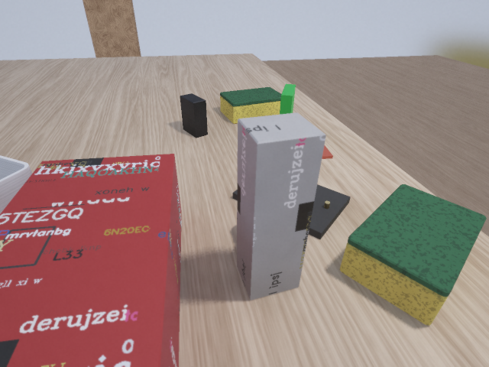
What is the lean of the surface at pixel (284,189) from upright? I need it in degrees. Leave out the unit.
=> 0
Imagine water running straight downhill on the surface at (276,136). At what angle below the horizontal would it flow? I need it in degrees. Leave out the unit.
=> 2
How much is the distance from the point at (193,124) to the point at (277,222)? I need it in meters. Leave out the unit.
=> 0.305
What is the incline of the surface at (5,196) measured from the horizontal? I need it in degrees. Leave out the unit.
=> 90
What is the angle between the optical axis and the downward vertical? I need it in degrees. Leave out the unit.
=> 57
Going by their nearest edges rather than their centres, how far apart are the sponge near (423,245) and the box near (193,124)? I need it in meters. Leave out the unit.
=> 0.287
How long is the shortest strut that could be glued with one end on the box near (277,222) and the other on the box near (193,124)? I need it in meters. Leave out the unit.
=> 0.262
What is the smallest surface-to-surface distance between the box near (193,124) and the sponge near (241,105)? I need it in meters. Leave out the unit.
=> 0.058
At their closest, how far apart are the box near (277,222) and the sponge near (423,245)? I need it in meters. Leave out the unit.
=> 0.040
